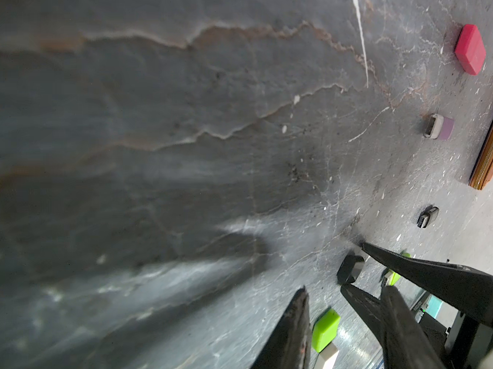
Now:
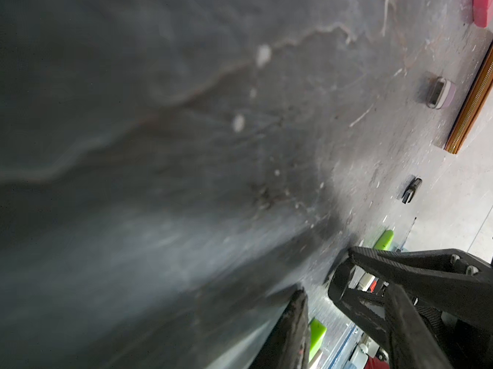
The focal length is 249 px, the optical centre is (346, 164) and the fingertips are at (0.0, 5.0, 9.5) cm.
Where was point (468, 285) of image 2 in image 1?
[454, 272]
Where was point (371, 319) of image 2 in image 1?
[366, 307]
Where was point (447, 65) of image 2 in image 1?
[441, 104]
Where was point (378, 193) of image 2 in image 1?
[385, 205]
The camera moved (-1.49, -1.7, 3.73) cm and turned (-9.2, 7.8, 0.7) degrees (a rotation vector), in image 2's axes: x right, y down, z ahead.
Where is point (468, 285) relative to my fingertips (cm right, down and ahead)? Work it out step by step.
Same point in image 1: (454, 272)
Lens distortion: small
Corrected for the turn = (454, 272) rotated by (9.2, -7.8, -0.7) degrees = (412, 222)
Disparity in y = 222 − 285 = -63 px
Pixels from centre = 222 − 164 = 58 px
Depth = (focal length × move down − pixels from centre × move ahead) / disparity = (249 × (-1.7) − 58 × 3.73) / (-63) = (-423.3 − 216.34) / (-63) = -639.64 / (-63) = 10.2 cm
Right of the camera ≈ 4.9 cm
Down from the camera ≈ 4.6 cm
From the fingertips = (right, down, depth) − fingertips = (4.9, 4.6, 10.2) − (0.0, 5.0, 9.5) = (4.9, -0.4, 0.7) cm
Between the fingers? maybe
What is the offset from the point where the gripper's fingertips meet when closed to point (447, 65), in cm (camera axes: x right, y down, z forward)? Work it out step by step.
Same point in image 1: (441, 104)
Lens distortion: small
Corrected for the turn = (441, 104) rotated by (9.2, -7.8, -0.7) degrees = (407, 62)
Disparity in x = 407 − 447 = -40 px
Pixels from centre = 407 − 346 = 61 px
Depth = (focal length × move right − pixels from centre × move ahead) / disparity = (249 × (-1.49) − 61 × 3.73) / (-40) = (-371.01 − 227.53) / (-40) = -598.54 / (-40) = 15.0 cm
Right of the camera ≈ 6.1 cm
Down from the camera ≈ -5.6 cm
From the fingertips = (right, down, depth) − fingertips = (6.1, -5.6, 15.0) − (0.0, 5.0, 9.5) = (6.1, -10.6, 5.5) cm
Between the fingers? no
